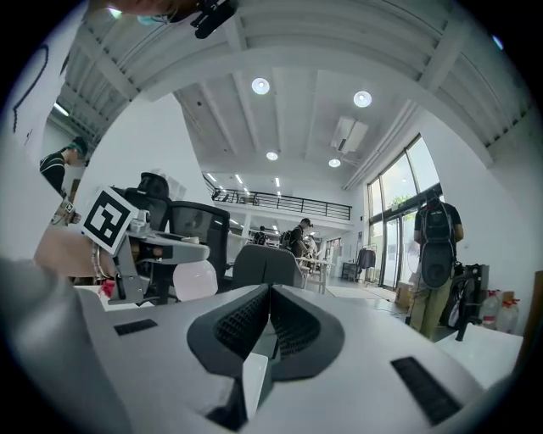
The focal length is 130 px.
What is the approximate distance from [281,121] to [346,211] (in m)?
5.486

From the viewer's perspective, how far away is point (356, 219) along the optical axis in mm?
5604

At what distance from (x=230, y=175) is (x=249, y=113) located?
382.5 centimetres

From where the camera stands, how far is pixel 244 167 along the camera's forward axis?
6994 millimetres

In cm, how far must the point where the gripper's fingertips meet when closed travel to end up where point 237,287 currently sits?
78.0

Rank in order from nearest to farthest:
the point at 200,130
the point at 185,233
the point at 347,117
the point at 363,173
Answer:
1. the point at 185,233
2. the point at 347,117
3. the point at 363,173
4. the point at 200,130

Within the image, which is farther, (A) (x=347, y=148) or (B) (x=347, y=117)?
(A) (x=347, y=148)

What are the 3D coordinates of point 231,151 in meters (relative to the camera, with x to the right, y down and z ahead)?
(-2.487, -4.260, 7.176)

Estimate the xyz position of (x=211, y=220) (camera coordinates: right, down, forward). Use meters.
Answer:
(-0.373, 0.005, 0.757)

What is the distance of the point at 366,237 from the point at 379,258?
1.146 metres

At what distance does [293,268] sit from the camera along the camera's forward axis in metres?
0.685

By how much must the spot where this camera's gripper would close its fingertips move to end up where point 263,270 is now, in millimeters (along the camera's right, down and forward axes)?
(-39, 241, 601)

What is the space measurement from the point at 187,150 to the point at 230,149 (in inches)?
187.43

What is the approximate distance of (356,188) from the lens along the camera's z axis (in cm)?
590.6

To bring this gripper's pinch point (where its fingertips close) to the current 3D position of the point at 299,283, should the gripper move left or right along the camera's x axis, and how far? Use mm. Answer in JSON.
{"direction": "right", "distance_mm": 181}

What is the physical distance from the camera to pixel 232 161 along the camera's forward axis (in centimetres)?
709.7

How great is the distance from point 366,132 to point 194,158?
6306 millimetres

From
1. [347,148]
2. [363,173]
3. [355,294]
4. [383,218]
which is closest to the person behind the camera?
[355,294]

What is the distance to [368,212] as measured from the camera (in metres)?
5.025

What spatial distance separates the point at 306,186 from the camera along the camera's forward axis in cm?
679.8

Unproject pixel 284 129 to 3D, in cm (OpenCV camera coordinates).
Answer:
(61.2, -419.3, 516.4)

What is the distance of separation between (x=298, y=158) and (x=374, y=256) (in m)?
6.097

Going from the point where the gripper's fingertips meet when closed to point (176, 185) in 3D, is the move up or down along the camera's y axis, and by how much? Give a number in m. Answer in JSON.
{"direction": "up", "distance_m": 0.932}

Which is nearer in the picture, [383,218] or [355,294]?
[355,294]

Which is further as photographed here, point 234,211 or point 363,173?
point 234,211

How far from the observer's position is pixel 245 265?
0.737 metres

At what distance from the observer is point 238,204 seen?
268.19 inches
